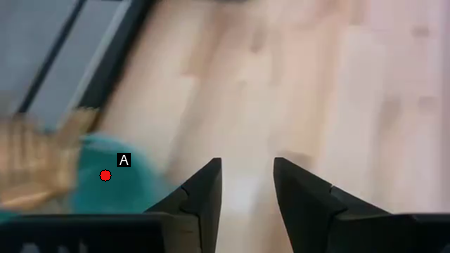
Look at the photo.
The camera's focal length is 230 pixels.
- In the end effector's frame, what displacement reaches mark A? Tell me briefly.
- Looks like 12.8 centimetres left, 6.2 centimetres down and 9.4 centimetres forward.
